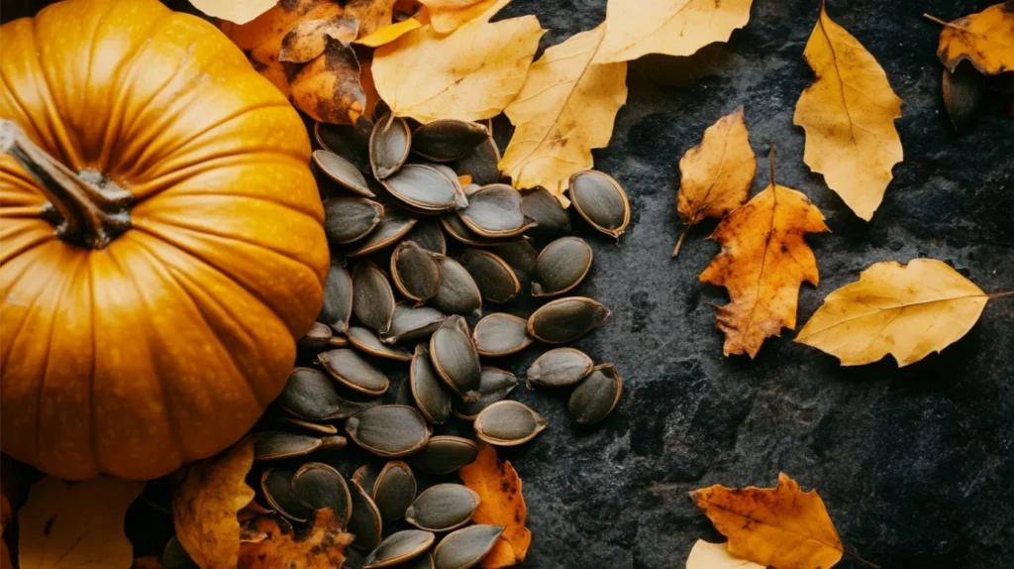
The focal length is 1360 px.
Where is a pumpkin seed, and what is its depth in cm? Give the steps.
Pixel: (388, 430)
Edges: (345, 427), (429, 432)
Size in pixels = sqrt((429 - 345)^2 + (432 - 427)^2) = 84 px
True size: about 2.2 cm
Distance from the camera = focal length * true size / size in pixels = 1360 * 2.2 / 84 = 35.6 cm
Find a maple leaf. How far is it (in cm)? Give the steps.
Pixel: (762, 264)
Edges: (738, 353), (772, 144)
Size in pixels = sqrt((772 - 738)^2 + (353 - 144)^2) = 212 px
True size: about 5.6 cm
Distance from the camera = focal length * true size / size in pixels = 1360 * 5.6 / 212 = 35.9 cm
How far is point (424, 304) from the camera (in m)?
0.362
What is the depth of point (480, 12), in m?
0.356
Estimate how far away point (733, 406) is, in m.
0.365
